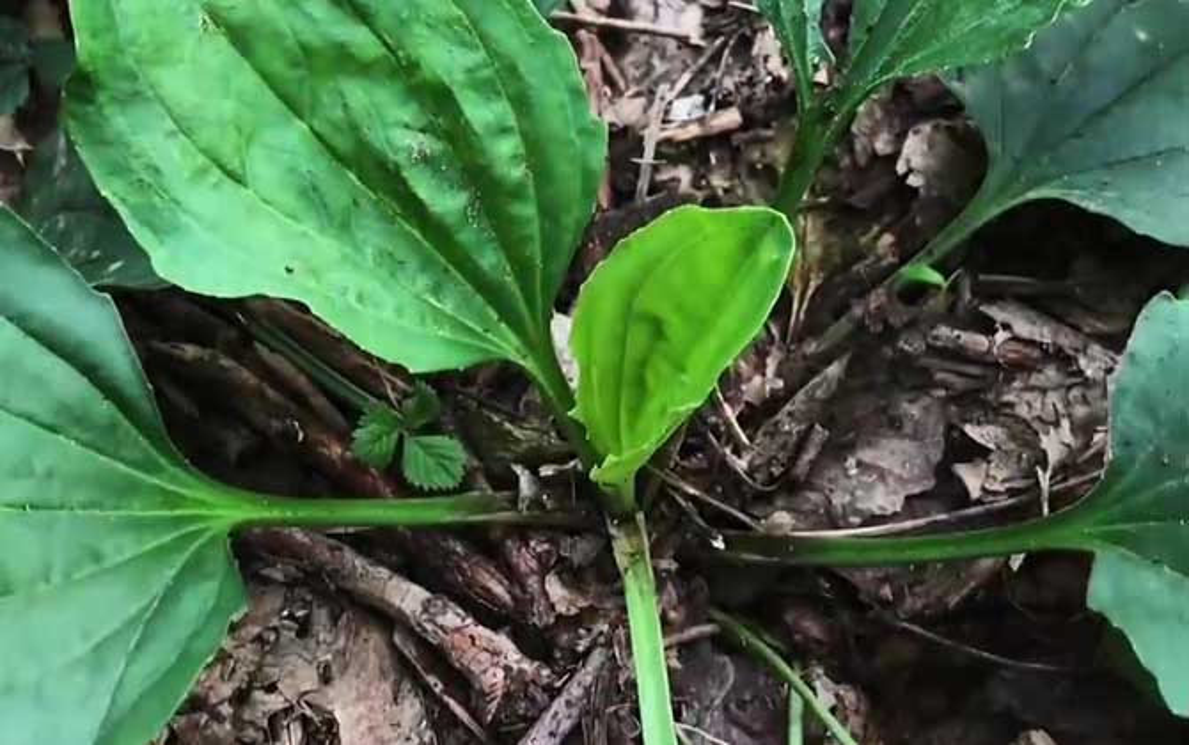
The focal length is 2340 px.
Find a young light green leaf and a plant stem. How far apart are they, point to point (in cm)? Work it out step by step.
Young light green leaf: at (671, 325), depth ~ 37.9 cm
Plant stem: at (394, 513), depth ~ 41.7 cm
Gap across the image ~ 5.8 cm
Depth gap = 41.7 - 37.9 = 3.8 cm
Total distance = sqrt(gap across the image**2 + depth gap**2) = sqrt(5.8**2 + 3.8**2) = 6.9 cm
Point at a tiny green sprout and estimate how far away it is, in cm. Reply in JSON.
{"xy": [410, 442], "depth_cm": 43.2}
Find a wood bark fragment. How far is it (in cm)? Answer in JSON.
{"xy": [426, 618], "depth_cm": 43.0}
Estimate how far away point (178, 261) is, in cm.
37.6
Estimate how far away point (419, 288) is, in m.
0.395
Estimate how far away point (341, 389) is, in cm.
44.4
